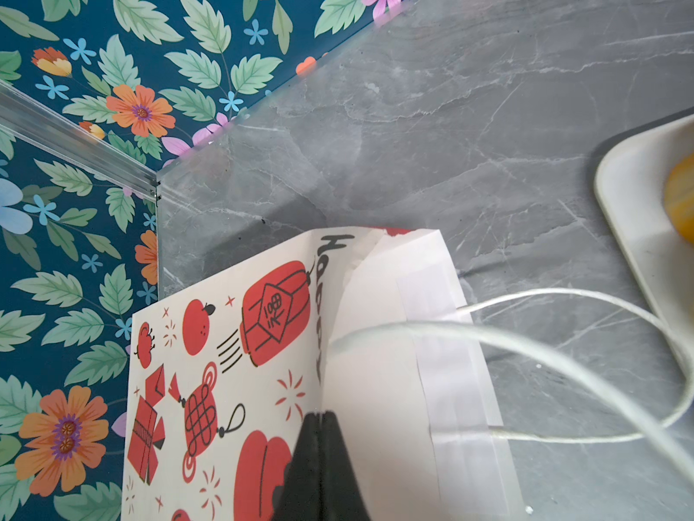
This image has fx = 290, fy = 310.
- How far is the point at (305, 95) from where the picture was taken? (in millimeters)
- About 396 millimeters
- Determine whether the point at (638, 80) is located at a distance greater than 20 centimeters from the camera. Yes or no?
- Yes
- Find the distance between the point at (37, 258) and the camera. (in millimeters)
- About 338 millimeters
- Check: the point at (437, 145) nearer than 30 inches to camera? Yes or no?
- Yes
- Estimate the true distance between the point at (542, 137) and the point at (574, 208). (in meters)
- About 0.067 meters
